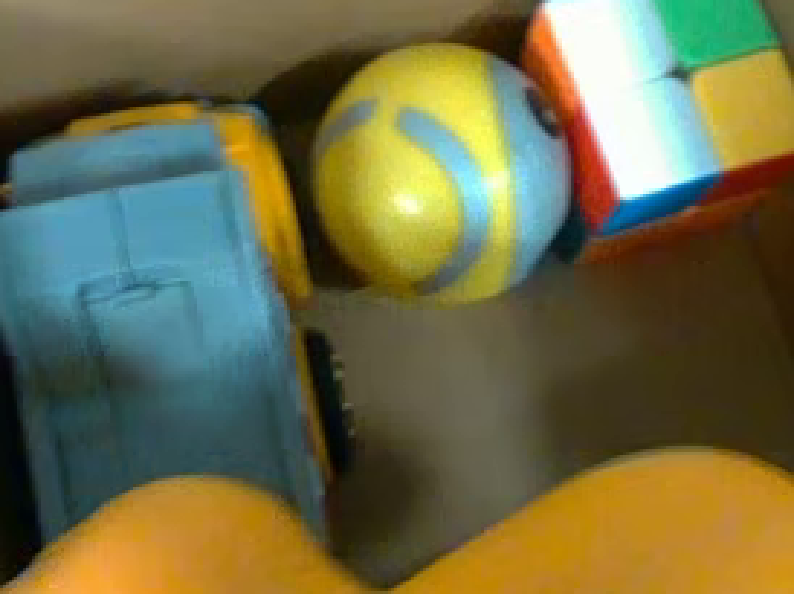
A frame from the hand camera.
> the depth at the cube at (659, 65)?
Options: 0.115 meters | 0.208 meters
0.208 meters
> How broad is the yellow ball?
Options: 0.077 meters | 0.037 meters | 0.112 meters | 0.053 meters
0.053 meters
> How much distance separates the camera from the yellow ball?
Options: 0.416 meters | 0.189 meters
0.189 meters
